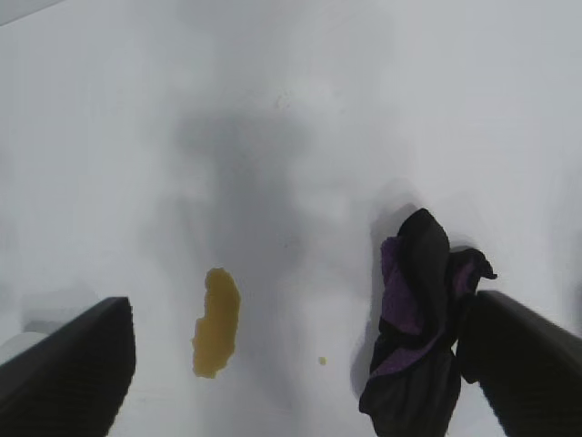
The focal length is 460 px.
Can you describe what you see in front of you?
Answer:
I see a pale, smooth surface with a yellowish-brown smear on it and a few tiny specks. To the right of the smear is a crumpled dark cloth with purple parts, and dark gripper fingers show at the lower left and right edges.
I need to know: is the point located at (322, 360) over 70 centimetres from the camera? Reply YES or NO.
Answer:
NO
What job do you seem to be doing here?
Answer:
Wiping up a spill with a cloth
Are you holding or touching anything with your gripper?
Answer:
The right finger overlaps the edge of the dark cloth in view, but the cloth does not look gripped between the fingers.
I'm trying to tell which is farther from the camera, the point at (135, 284) or the point at (547, 157).
Answer:
point at (135, 284)
The black rag located at (420, 328) is how far from the camera (cm)? Digits only.
Answer:
24.1
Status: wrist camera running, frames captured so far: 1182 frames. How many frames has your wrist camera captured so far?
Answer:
1182 frames
From where this photo was taken, how far away is the amber stain located at (217, 322) (cm)? Digits only.
Answer:
33.0
